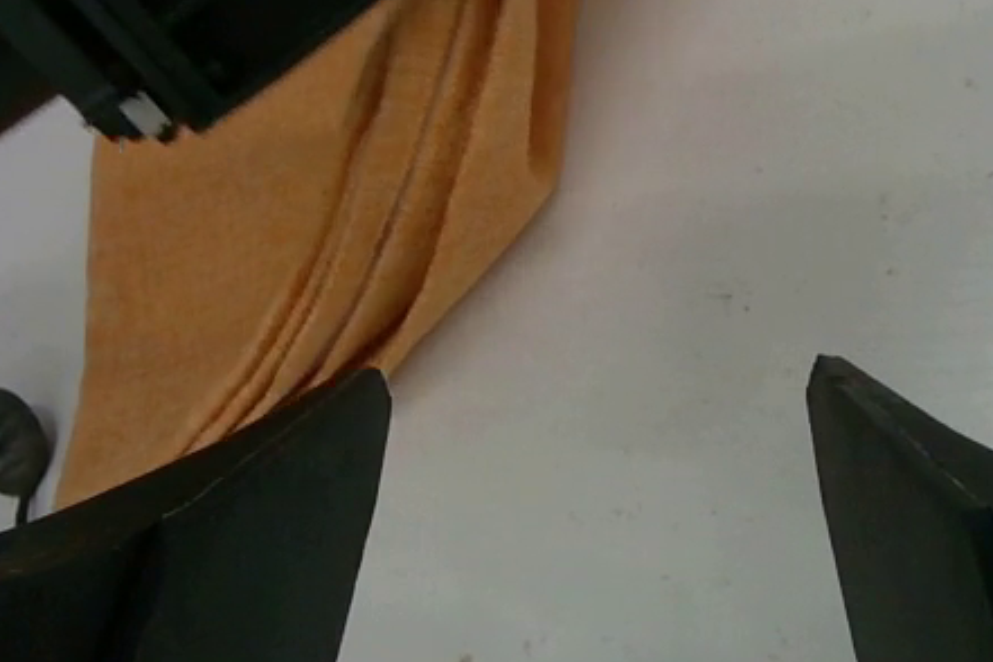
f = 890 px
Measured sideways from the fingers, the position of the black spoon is 28.6 centimetres to the left.
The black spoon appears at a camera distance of 41.2 centimetres.
